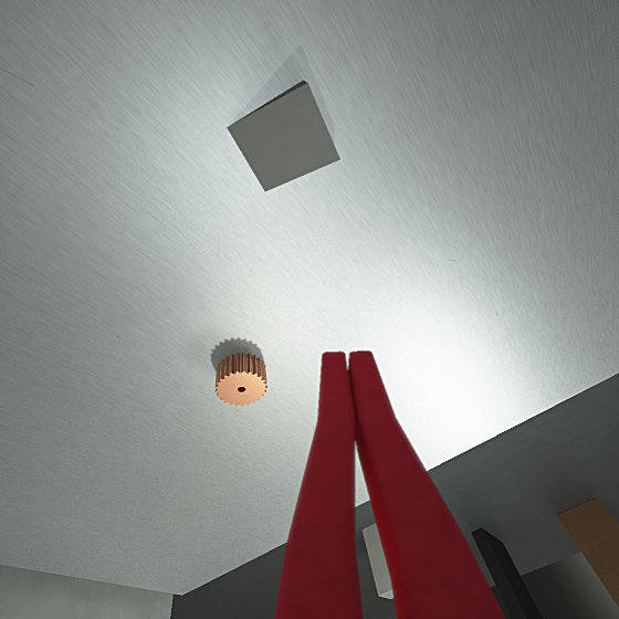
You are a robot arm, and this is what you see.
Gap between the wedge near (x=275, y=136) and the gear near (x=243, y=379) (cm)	14.3 cm
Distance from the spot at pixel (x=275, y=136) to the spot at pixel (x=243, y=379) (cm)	19.0 cm
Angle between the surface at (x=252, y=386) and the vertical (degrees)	90 degrees
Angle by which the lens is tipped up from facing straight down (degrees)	38 degrees
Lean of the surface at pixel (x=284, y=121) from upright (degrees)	71 degrees
